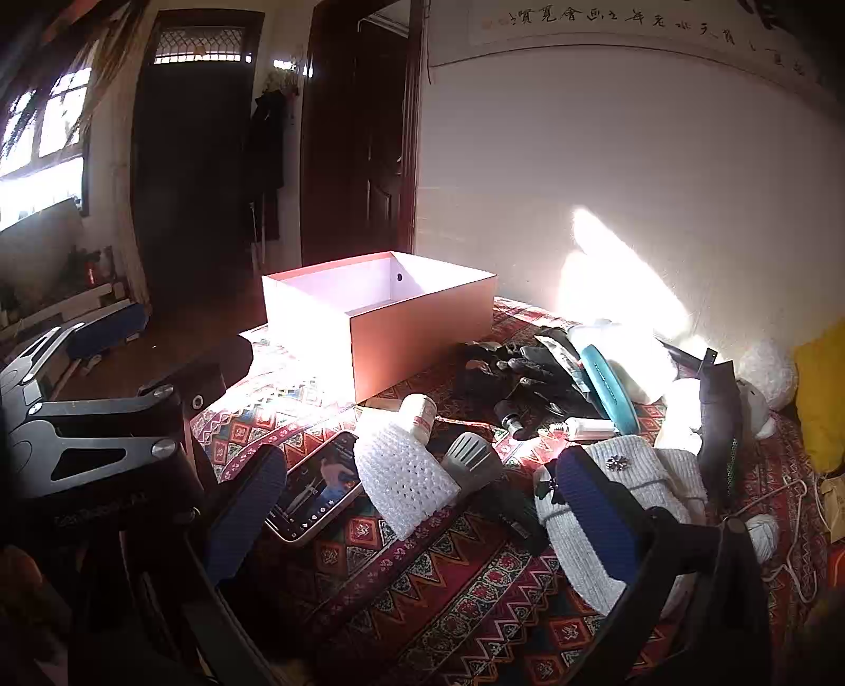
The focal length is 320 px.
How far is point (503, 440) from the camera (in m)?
0.361
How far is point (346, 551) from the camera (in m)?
0.228
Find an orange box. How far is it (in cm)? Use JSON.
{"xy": [368, 322], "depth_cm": 36.4}
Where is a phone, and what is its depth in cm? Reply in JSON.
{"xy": [324, 482], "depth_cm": 28.0}
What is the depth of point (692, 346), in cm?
57.2
